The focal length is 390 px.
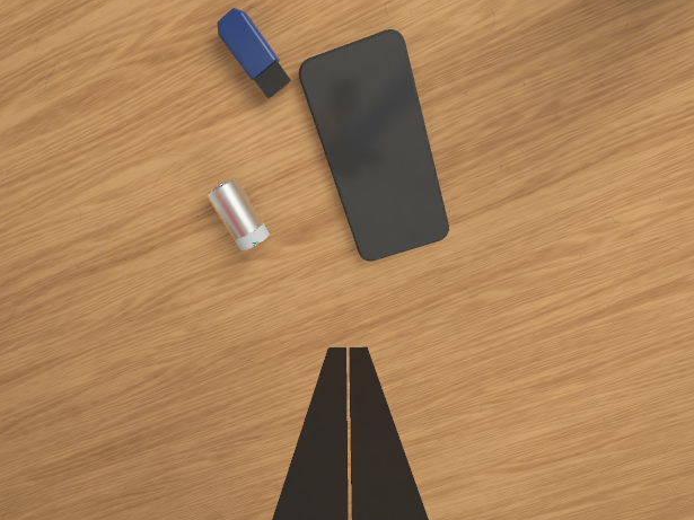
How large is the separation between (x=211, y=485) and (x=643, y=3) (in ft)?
1.883

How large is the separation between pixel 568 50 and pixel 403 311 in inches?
9.24

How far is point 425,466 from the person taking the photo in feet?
1.393

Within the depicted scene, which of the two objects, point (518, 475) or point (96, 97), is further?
point (518, 475)

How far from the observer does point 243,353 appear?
14.49 inches

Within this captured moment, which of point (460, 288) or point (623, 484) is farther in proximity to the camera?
point (623, 484)

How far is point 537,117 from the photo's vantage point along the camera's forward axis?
29.1 cm

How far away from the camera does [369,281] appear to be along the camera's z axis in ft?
1.118

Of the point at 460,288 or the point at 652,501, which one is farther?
the point at 652,501

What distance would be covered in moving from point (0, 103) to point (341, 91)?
9.67 inches

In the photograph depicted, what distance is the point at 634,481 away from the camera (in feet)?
1.430

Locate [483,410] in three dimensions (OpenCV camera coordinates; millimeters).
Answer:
(139, 152, 396)

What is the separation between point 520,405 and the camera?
394 mm

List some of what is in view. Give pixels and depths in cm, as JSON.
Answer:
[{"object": "plug", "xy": [252, 51], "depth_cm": 25.9}, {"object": "phone", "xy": [376, 143], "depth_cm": 28.9}, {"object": "battery", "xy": [238, 213], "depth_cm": 29.1}]

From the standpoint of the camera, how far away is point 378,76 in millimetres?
272

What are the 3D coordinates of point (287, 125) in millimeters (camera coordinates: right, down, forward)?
(-44, -100, 292)

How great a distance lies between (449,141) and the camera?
29.7cm

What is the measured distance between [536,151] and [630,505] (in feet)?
1.441
